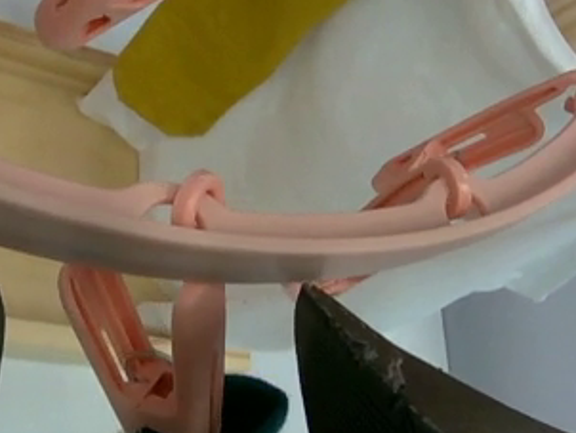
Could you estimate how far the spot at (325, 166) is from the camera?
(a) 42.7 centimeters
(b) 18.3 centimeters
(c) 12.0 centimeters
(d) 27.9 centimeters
a
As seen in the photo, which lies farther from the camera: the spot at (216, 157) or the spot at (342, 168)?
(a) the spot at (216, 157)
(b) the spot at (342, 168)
a
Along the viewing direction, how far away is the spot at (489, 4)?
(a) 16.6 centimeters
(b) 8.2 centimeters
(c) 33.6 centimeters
c
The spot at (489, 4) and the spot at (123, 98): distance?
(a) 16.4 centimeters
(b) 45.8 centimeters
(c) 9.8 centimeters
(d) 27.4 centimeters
d
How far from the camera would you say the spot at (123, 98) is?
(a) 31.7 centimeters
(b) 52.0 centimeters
b
